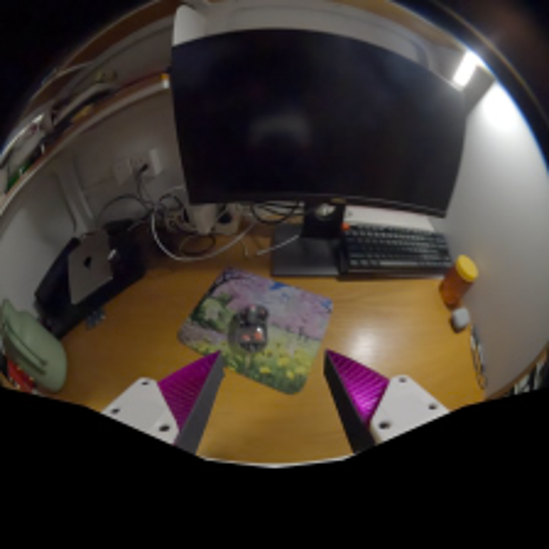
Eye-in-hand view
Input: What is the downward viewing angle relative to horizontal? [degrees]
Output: 50
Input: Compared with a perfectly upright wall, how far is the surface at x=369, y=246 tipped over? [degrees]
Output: 76
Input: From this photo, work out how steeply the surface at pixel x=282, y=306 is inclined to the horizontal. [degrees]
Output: 0
